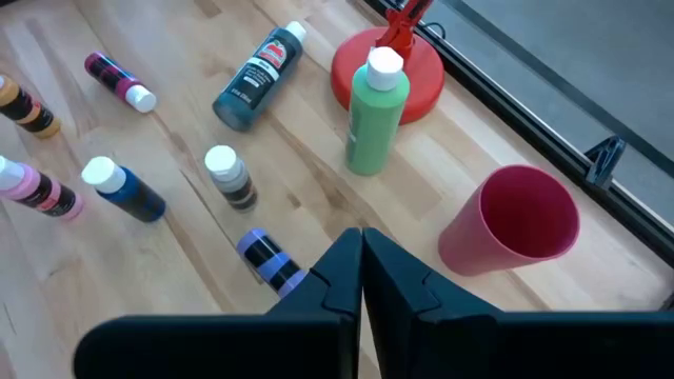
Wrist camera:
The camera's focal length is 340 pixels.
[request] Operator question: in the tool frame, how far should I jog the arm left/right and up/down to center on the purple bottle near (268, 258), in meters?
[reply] Move 0.076 meters to the left and 0.125 meters down.
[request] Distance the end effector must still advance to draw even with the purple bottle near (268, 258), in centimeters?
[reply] About 18.8 centimeters.
